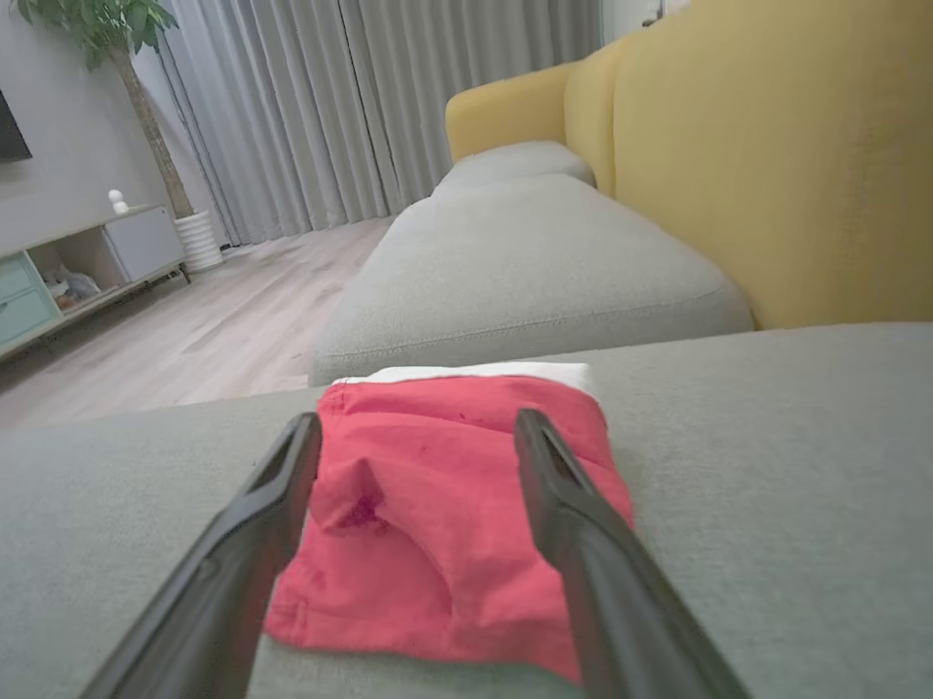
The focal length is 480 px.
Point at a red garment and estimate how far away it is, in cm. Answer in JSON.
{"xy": [417, 579], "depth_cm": 19.4}
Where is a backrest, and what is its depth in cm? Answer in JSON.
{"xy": [823, 119], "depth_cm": 41.6}
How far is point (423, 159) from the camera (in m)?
3.417
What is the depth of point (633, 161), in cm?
114.2
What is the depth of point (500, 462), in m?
0.212
